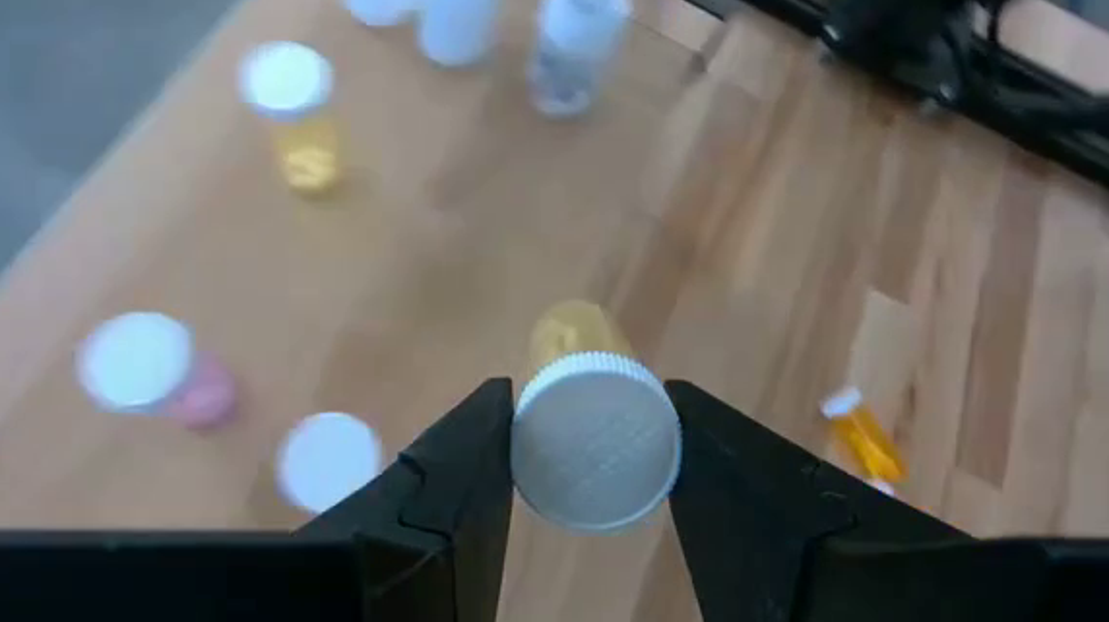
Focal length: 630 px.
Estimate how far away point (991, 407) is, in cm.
45.6
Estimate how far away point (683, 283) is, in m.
0.44
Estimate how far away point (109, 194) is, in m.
0.24
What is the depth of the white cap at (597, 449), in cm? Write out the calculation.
Physical size ≈ 2.7 cm
Endpoints: (597, 353), (597, 531)
Size in the image = 531 − 353 = 178 px
Distance from the camera = focal length × physical size / size in the image = 630 × 2.7 / 178 = 9.6 cm
